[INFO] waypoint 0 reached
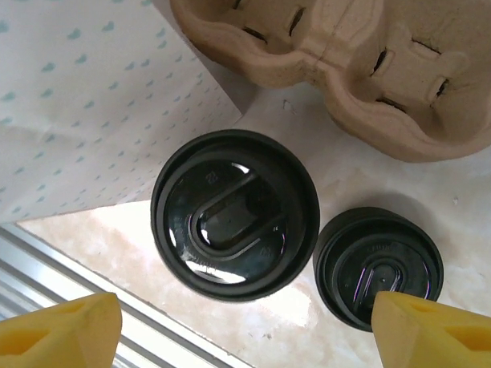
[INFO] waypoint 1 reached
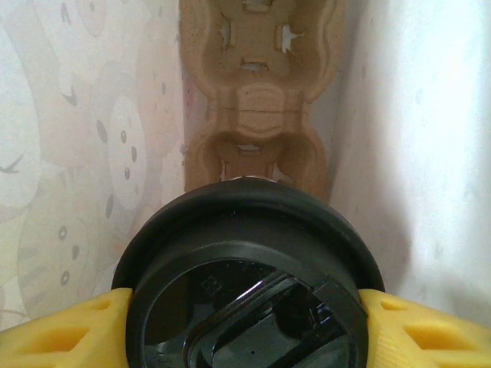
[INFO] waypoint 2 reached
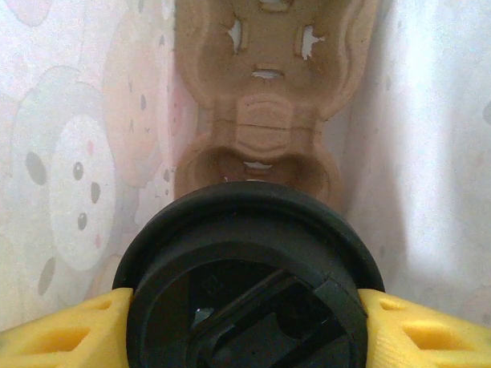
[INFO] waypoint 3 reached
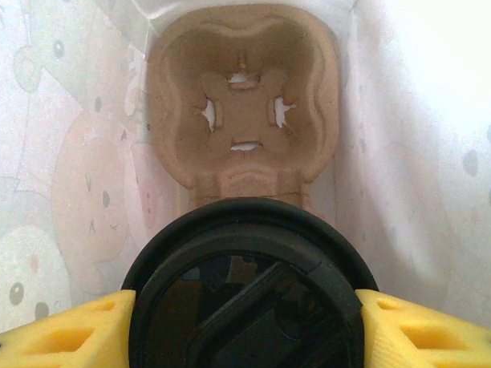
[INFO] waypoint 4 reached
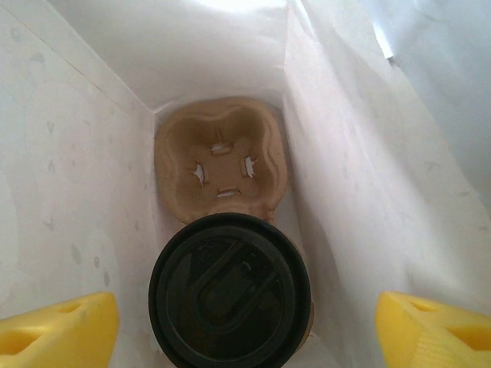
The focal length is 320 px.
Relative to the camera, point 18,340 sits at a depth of seven centimetres.
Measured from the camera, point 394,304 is eight centimetres away.
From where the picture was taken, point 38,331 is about seven centimetres away.
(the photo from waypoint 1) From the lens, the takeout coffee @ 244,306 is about eight centimetres away.
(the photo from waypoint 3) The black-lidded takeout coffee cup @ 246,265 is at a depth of eight centimetres.
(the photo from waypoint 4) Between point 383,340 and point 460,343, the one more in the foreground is point 460,343.
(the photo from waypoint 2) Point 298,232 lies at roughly eight centimetres from the camera.
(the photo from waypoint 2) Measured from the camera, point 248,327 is eight centimetres away.
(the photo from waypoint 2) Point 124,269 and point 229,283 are three centimetres apart.
